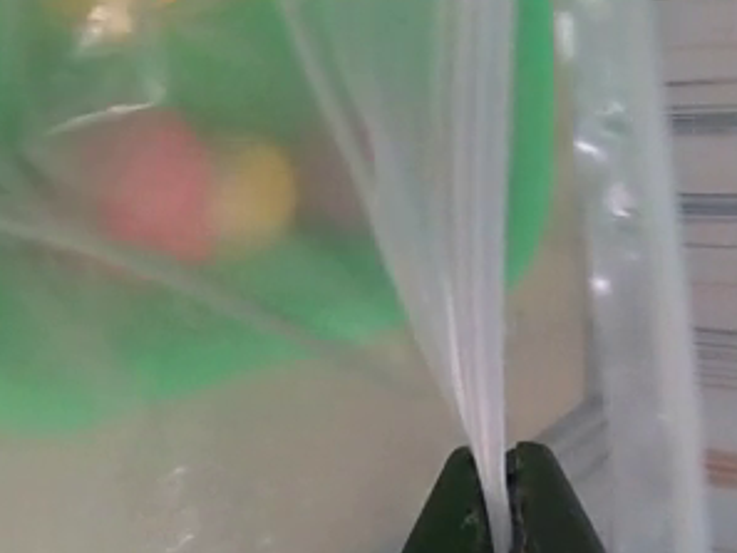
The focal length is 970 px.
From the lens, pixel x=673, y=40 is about seven hundred seventy-four millimetres away.
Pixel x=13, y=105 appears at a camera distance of three hundred seventy-four millimetres.
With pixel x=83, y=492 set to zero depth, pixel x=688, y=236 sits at three hundred seventy-one millimetres.
